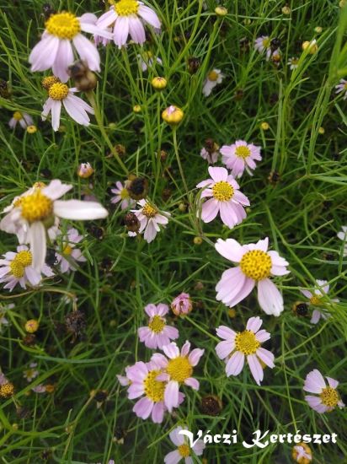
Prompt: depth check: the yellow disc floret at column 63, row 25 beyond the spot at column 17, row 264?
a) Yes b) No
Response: b)

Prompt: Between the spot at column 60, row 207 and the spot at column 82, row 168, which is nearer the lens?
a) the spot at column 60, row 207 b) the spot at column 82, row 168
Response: a)

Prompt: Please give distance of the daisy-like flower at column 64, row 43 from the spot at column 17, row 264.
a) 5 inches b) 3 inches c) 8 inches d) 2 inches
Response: b)

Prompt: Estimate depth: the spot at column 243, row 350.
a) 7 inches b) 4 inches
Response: a)

